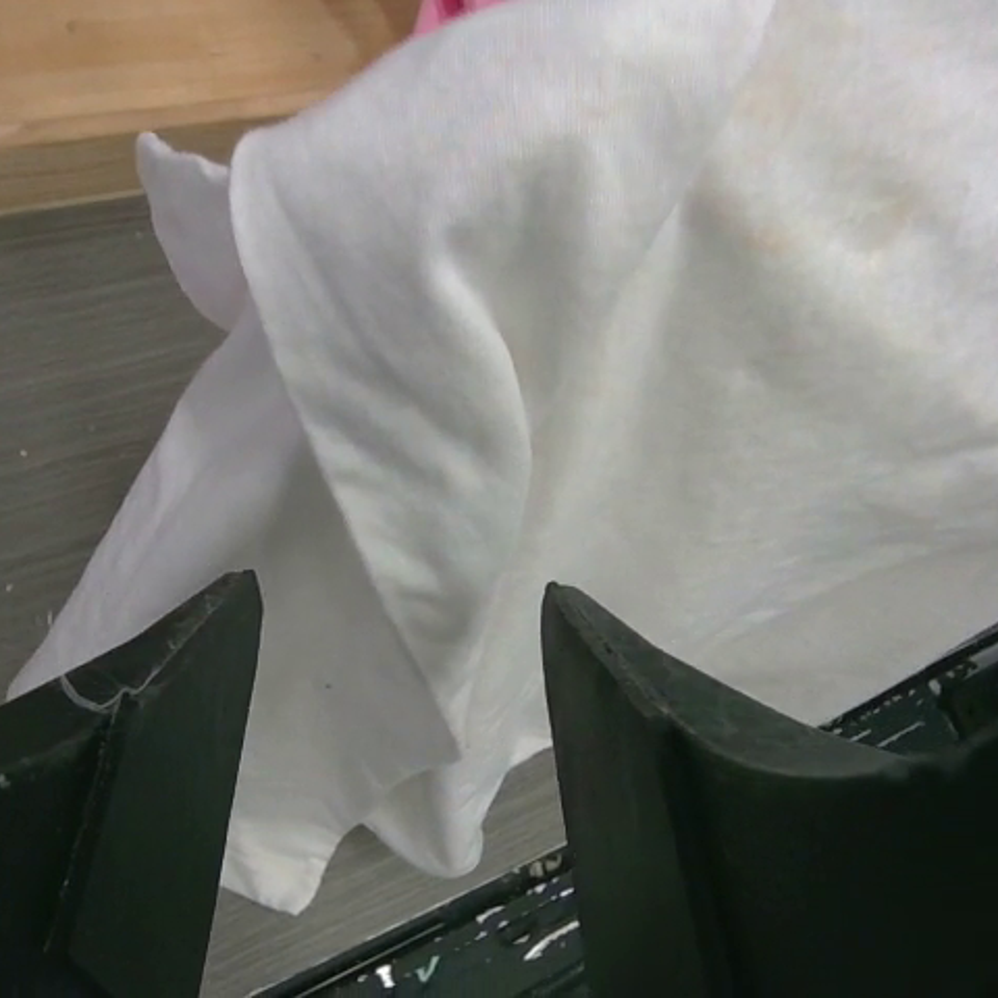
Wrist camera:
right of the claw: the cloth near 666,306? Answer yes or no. yes
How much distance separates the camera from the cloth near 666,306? The distance from the camera to the cloth near 666,306 is 0.154 meters.
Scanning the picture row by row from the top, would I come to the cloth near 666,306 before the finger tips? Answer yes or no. Yes.
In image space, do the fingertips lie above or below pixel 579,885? In the 2D image, the fingertips are above pixel 579,885.
